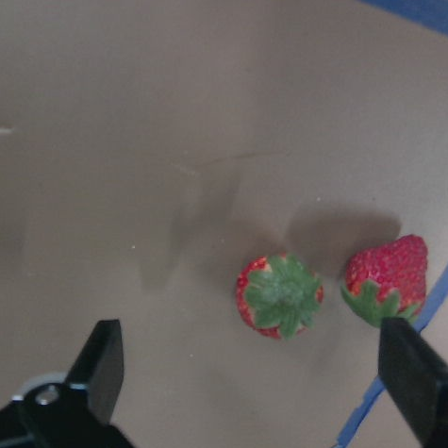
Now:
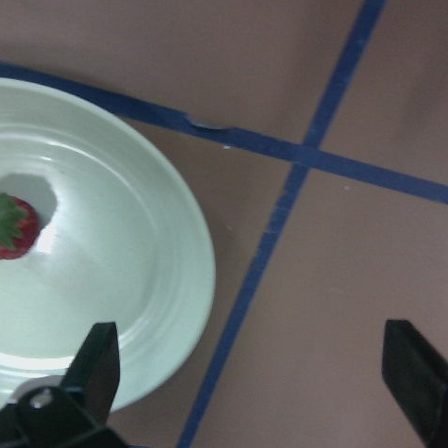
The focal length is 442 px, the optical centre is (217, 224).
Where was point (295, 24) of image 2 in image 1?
out of view
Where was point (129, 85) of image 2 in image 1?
out of view
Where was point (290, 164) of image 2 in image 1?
out of view
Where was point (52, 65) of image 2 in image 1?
out of view
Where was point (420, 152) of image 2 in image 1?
out of view
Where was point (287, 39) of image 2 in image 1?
out of view
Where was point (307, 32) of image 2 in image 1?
out of view
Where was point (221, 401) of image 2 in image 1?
out of view
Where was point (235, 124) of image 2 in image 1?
out of view
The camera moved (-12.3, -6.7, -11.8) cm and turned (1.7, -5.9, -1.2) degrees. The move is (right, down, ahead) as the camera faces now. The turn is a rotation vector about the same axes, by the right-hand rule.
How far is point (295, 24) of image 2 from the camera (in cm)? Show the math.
Match in image 1: out of view, so can't triangulate
Estimated depth: about 19.4 cm
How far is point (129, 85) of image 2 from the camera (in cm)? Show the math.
Match in image 1: out of view, so can't triangulate
Estimated depth: about 20.1 cm
